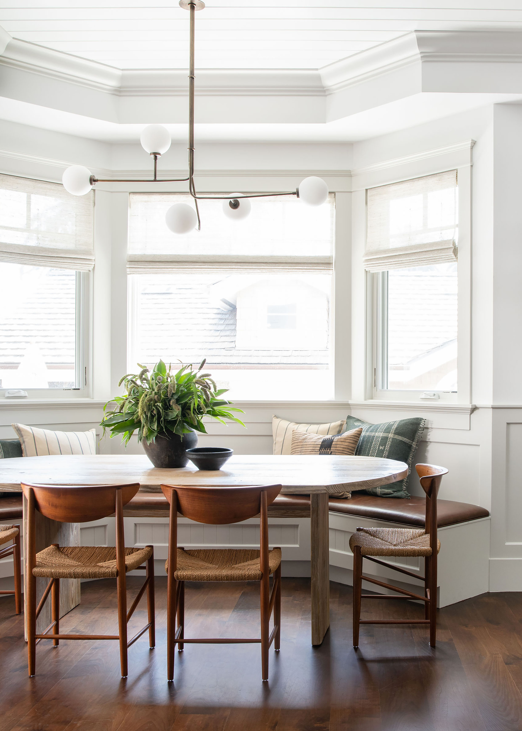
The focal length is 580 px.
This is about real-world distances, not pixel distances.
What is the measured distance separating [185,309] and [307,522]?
182cm

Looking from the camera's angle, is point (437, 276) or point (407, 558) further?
point (437, 276)

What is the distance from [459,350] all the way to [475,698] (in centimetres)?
212

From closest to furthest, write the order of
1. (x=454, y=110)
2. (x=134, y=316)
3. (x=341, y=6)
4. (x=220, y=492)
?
(x=220, y=492)
(x=341, y=6)
(x=454, y=110)
(x=134, y=316)

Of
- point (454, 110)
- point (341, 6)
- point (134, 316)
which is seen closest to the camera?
point (341, 6)

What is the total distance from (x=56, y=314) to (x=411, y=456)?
267 cm

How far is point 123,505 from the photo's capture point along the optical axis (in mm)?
2324

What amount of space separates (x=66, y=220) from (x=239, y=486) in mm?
2744

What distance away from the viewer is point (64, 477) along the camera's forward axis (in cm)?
261

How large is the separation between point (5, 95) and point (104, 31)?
78 cm

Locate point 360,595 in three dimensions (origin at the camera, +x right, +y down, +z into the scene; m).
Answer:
(0.45, 1.04, 2.63)

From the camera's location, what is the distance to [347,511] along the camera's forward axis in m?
3.41

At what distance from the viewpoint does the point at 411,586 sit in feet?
10.6

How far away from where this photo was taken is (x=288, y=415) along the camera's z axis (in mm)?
4246

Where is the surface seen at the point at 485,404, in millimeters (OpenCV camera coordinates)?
(1382, 238, 3588)

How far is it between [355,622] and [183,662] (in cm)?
78

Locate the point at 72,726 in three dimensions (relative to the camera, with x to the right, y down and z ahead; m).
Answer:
(-0.66, 1.26, 2.04)

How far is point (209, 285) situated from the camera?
442 cm

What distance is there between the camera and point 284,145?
4.29 metres

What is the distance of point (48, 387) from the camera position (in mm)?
4191

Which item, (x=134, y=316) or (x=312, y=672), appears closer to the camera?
(x=312, y=672)

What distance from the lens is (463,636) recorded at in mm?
2791

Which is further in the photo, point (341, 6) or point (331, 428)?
point (331, 428)
